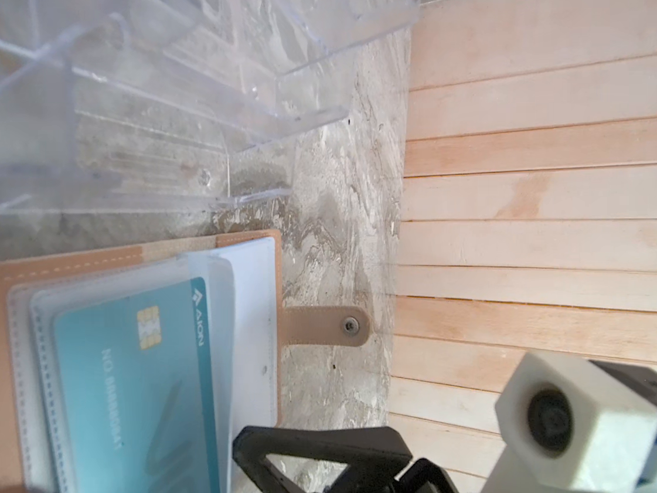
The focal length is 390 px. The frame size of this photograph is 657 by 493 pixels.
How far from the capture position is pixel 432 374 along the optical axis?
0.692m

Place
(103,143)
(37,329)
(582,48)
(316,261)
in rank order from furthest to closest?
(582,48)
(316,261)
(103,143)
(37,329)

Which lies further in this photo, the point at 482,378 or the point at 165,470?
the point at 482,378

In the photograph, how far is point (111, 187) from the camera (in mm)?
109

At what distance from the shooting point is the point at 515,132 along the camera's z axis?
2.124 feet

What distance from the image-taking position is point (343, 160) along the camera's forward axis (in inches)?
12.90

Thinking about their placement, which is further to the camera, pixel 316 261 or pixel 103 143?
pixel 316 261

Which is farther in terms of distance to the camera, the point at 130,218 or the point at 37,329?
the point at 130,218

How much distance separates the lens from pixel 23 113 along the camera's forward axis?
0.084 meters

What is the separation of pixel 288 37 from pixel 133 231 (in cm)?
14.8

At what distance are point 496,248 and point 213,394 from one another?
600mm

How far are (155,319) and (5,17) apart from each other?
2.97 inches

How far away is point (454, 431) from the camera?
686mm

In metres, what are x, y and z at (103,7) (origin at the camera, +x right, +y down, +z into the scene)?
(-0.063, -0.061, 0.107)

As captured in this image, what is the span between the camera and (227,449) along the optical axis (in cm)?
14.9

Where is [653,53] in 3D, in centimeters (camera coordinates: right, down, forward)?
(39.9, -22.1, 60.5)

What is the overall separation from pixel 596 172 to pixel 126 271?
2.202ft

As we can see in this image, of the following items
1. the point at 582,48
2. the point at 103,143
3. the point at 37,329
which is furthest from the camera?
the point at 582,48

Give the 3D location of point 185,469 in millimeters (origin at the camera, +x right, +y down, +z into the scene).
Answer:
(-49, 72, 122)

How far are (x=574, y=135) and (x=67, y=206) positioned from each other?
67.7cm

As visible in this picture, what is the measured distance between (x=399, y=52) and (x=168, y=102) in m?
0.449

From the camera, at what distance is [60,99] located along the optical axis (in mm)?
94

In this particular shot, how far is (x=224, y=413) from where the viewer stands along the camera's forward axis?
144 mm
